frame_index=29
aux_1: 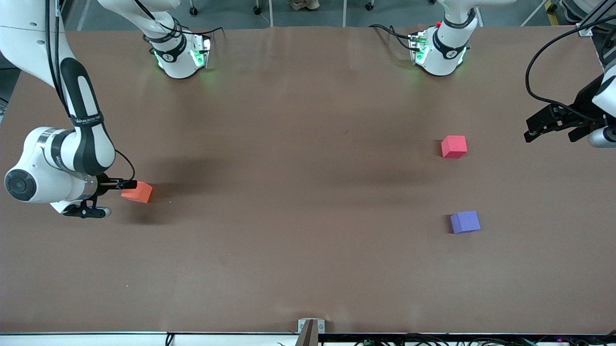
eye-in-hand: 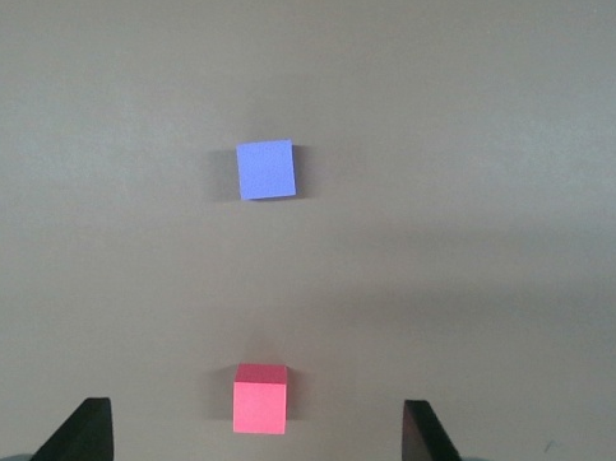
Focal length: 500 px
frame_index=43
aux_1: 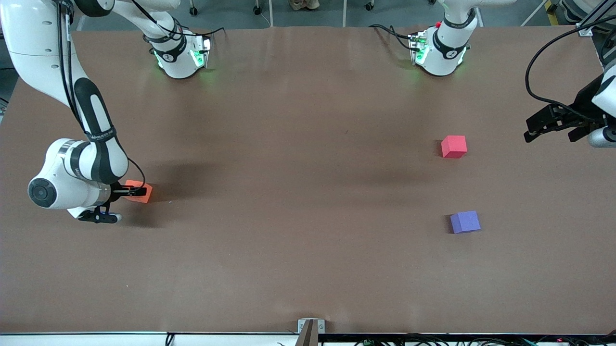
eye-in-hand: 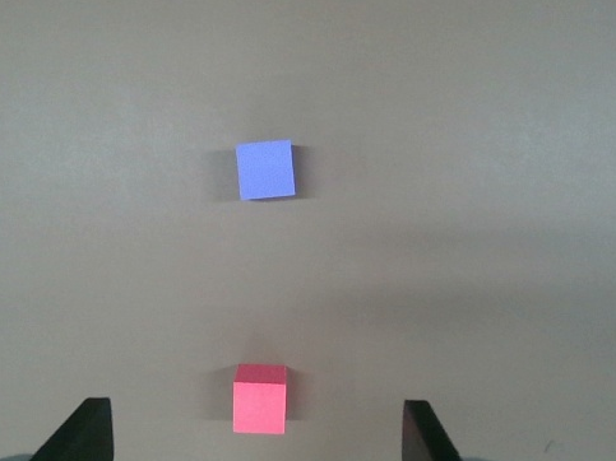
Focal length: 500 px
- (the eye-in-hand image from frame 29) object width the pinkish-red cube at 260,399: 0.063 m
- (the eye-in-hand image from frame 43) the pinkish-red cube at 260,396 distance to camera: 0.570 m
